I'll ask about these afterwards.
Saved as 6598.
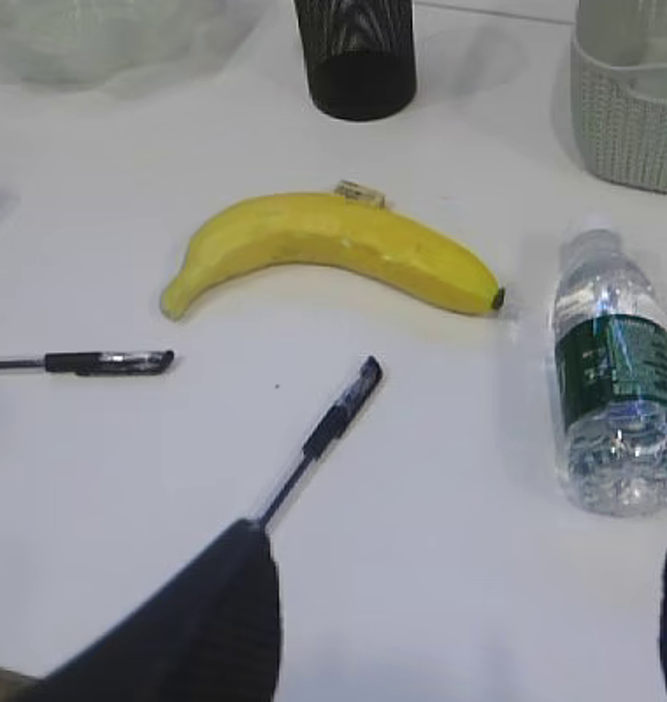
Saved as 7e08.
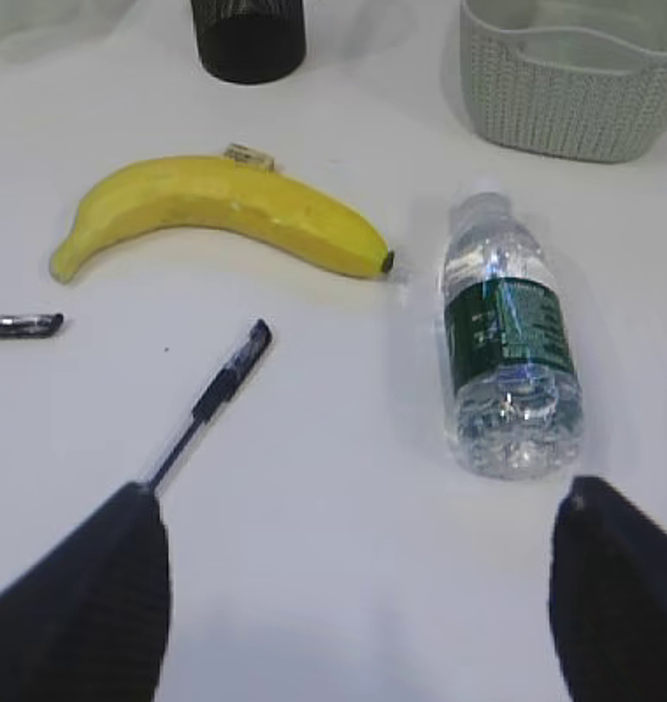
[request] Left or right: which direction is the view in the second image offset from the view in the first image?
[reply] right
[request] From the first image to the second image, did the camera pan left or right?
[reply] right
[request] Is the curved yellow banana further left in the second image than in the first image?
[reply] yes
